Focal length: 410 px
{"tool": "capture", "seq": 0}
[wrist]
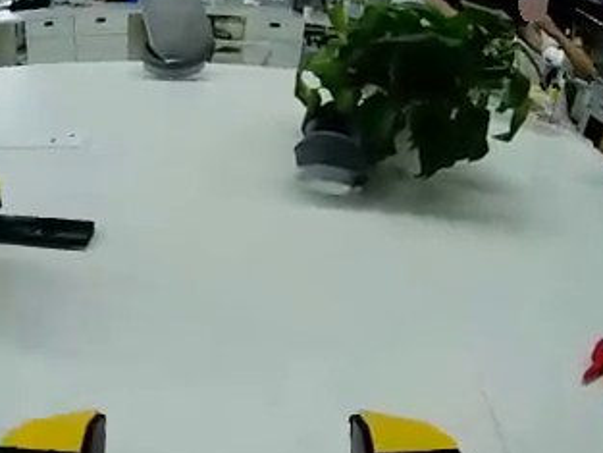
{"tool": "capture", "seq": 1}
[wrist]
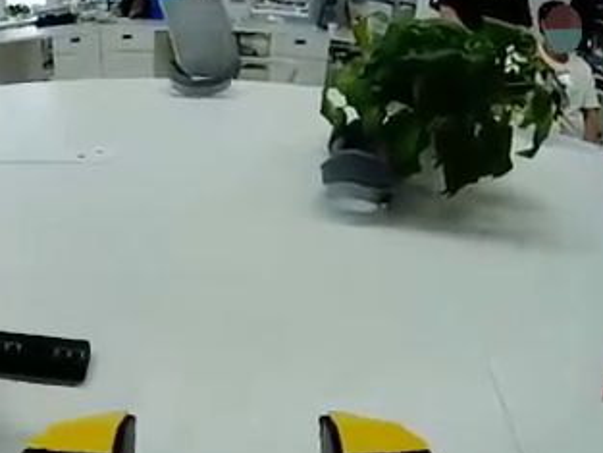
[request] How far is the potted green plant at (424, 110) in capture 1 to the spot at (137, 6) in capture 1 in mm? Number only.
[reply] 3510
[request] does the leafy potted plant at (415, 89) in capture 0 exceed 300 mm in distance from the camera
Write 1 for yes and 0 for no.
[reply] 1
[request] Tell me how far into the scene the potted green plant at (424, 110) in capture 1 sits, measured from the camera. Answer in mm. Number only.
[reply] 512
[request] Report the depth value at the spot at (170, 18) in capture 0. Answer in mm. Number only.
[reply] 1472
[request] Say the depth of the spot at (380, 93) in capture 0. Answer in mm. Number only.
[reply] 531
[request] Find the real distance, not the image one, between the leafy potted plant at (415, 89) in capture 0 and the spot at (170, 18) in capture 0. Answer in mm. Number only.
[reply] 1364
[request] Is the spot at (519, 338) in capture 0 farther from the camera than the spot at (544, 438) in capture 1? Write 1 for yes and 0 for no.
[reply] 1
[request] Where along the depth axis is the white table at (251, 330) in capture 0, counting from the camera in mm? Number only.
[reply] 331
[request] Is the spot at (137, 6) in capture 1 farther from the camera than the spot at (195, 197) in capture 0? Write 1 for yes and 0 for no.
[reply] 1
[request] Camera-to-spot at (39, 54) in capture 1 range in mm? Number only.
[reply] 2943
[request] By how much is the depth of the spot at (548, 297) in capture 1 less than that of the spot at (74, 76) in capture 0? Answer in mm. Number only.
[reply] 424
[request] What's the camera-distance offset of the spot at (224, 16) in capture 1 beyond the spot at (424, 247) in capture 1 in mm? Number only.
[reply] 1194
